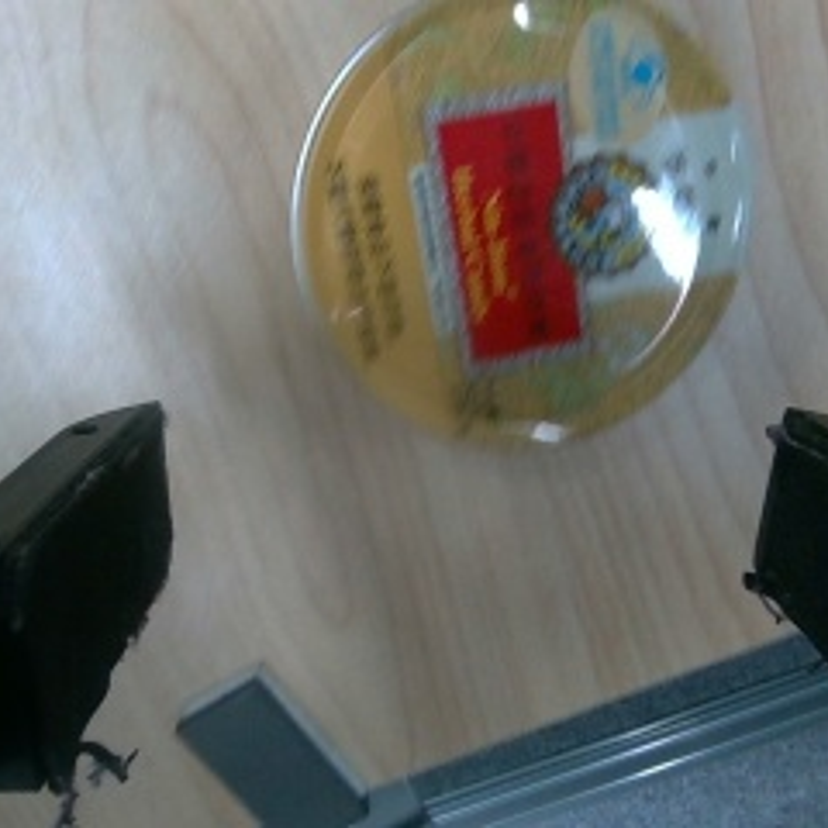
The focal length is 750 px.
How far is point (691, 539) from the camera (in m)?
0.160
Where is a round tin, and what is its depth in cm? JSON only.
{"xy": [526, 181], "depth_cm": 10.9}
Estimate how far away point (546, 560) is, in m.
0.157
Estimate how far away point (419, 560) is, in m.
0.152
